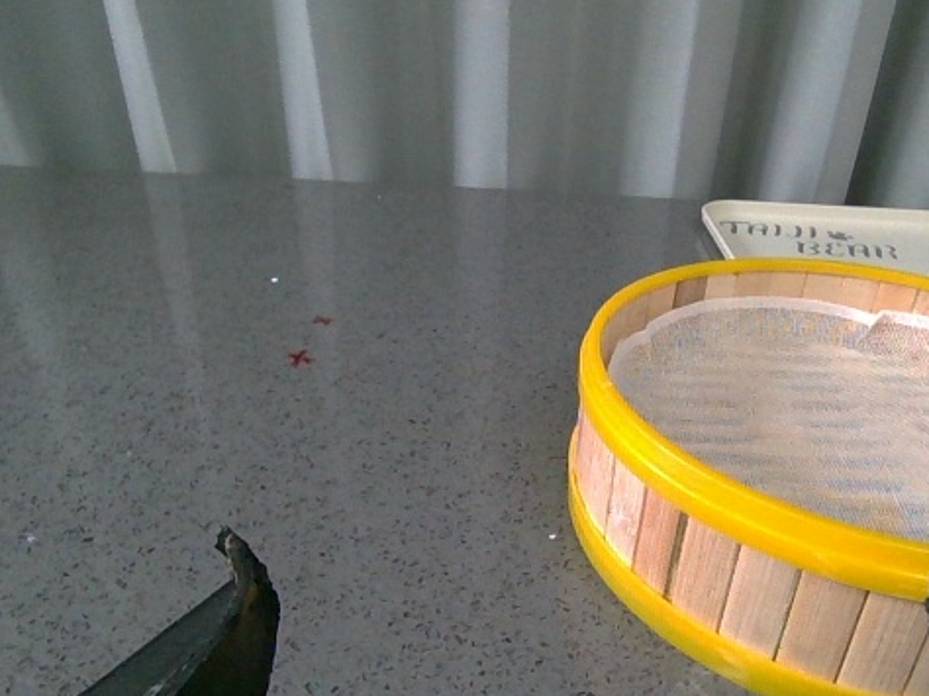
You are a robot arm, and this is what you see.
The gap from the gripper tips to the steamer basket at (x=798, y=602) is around 13.6 cm.
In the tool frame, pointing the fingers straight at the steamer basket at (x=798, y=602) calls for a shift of 6.7 cm right and 8.1 cm down.
